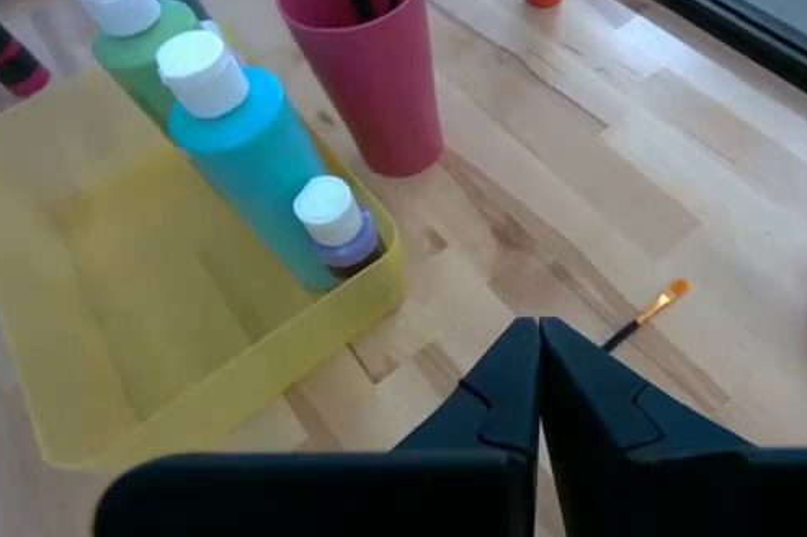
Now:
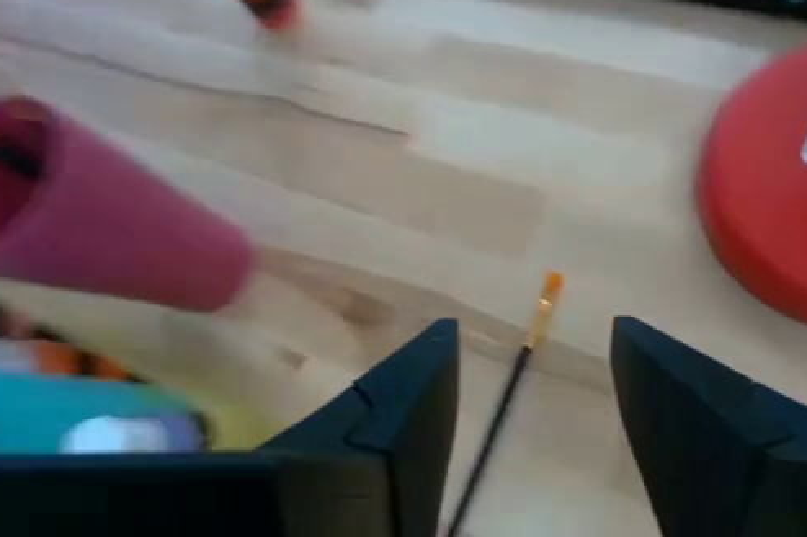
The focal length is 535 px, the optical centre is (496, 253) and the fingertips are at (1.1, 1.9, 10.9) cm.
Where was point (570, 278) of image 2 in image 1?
[692, 290]
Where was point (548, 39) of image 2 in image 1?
[749, 110]
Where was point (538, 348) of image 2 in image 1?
[643, 328]
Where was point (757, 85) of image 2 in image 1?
out of view
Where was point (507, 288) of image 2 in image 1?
[637, 273]
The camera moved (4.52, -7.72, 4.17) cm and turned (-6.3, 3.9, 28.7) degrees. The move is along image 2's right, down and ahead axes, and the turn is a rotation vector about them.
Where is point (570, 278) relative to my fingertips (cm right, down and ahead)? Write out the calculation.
Match in image 1: (692, 290)
Lens distortion: small
With the camera's turn undone = (692, 290) rotated by (6.3, -3.9, -28.7) degrees = (634, 145)
Parallax in y = 145 - 278 = -133 px
Pixels from centre = 145 - 253 = -108 px
Depth = (focal length * move down - pixels from centre * move ahead) / parallax = (535 * (-7.72) - (-108) * 4.17) / (-133) = (-4130.2 - (-450.36)) / (-133) = -3679.84 / (-133) = 27.7 cm
Right of the camera = (x - centre x) * depth / focal length = (570 - 496) * 27.7 / 535 = 3.8 cm
Down from the camera = (y - centre y) * depth / focal length = (278 - 253) * 27.7 / 535 = 1.3 cm
From the fingertips = (right, down, depth) - fingertips = (3.8, 1.3, 27.7) - (1.1, 1.9, 10.9) = (2.7, -0.6, 16.8) cm
Would the fingertips close on that exact spot? no
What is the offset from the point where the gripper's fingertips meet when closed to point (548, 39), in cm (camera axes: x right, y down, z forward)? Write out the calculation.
Match in image 1: (749, 110)
Lens distortion: small
With the camera's turn undone = (749, 110) rotated by (6.3, -3.9, -28.7) degrees = (603, -48)
Parallax in y = -48 - 39 = -87 px
Pixels from centre = -48 - 253 = -301 px
Depth = (focal length * move down - pixels from centre * move ahead) / parallax = (535 * (-7.72) - (-301) * 4.17) / (-87) = (-4130.2 - (-1255.17)) / (-87) = -2875.03 / (-87) = 33.0 cm
Right of the camera = (x - centre x) * depth / focal length = (548 - 496) * 33.0 / 535 = 3.2 cm
Down from the camera = (y - centre y) * depth / focal length = (39 - 253) * 33.0 / 535 = -13.2 cm
From the fingertips = (right, down, depth) - fingertips = (3.2, -13.2, 33.0) - (1.1, 1.9, 10.9) = (2.1, -15.1, 22.1) cm
Would the fingertips close on that exact spot? no
